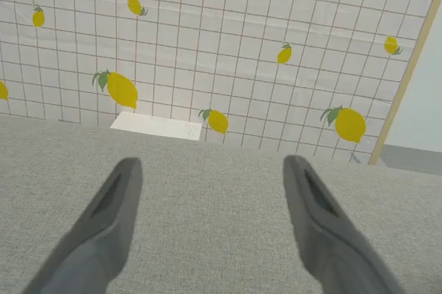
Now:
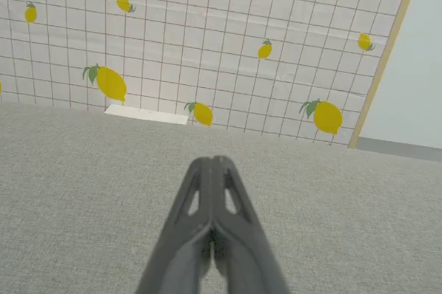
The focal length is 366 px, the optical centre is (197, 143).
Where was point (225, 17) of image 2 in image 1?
[242, 20]
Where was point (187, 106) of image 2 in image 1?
[201, 113]
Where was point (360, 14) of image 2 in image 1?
[387, 16]
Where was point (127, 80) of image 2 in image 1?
[139, 86]
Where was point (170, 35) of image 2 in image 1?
[184, 39]
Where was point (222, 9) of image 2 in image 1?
[239, 12]
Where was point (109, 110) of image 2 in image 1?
[119, 118]
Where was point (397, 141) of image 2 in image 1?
[421, 148]
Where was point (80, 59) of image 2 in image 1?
[90, 65]
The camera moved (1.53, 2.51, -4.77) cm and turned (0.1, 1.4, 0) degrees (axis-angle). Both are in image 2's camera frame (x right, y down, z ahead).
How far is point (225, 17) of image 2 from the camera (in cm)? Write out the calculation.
Same point in image 1: (242, 20)
Lens distortion: small
With the camera's turn undone = (242, 20) rotated by (-0.1, -1.4, 0) degrees = (233, 21)
Disparity in x = 233 - 225 = 8 px, too small to triangulate
Depth by eye ≈ 88.3 cm
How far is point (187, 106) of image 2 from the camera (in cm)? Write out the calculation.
Same point in image 1: (201, 113)
Lens distortion: small
With the camera's turn undone = (201, 113) rotated by (-0.1, -1.4, 0) degrees = (192, 114)
Disparity in y = 114 - 106 = 8 px, too small to triangulate
Depth by eye ≈ 100.2 cm
